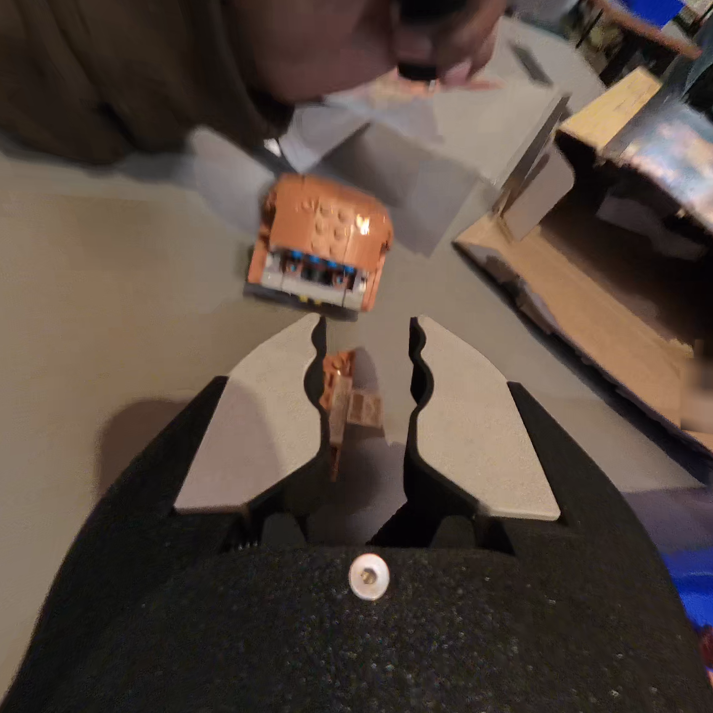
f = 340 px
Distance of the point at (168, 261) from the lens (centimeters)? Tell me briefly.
Along the camera's viewing axis, the point at (168, 261) is 18.3 cm out.
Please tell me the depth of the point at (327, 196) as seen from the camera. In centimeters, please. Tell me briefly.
From the lens, the point at (327, 196) is about 14.7 cm away.
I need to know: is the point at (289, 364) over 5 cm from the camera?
Yep.
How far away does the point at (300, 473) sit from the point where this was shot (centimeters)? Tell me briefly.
The point at (300, 473) is at a depth of 7.0 cm.
